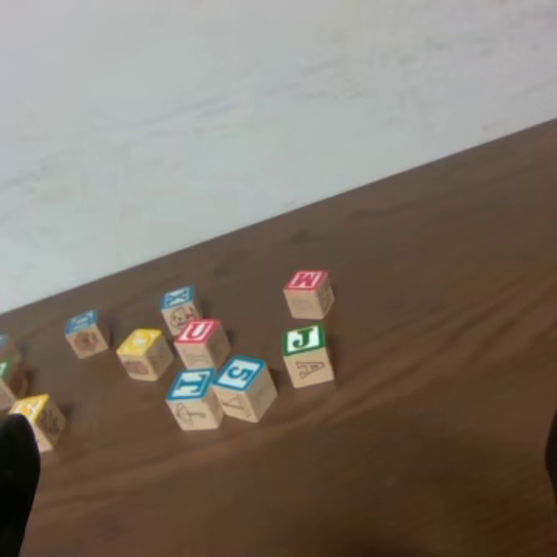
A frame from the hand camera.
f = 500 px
In this wrist-cam shot, is the cube @ x=304, y=341 on the left or the right side of the fingers?
Right

Determine if the block @ x=192, y=401 is positioned left of the end effector. (Y/N)
Y

how far do I still have to push forward to be even with the cube @ x=304, y=341
Around 23.0 cm

